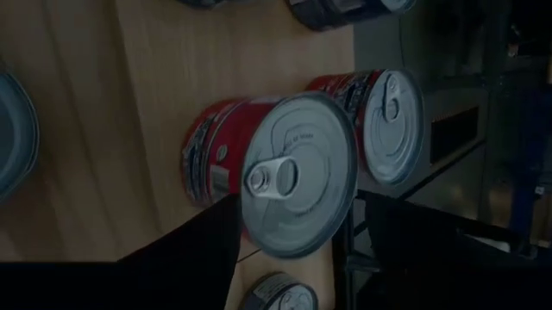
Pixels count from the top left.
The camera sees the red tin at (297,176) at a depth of 14.0 centimetres.
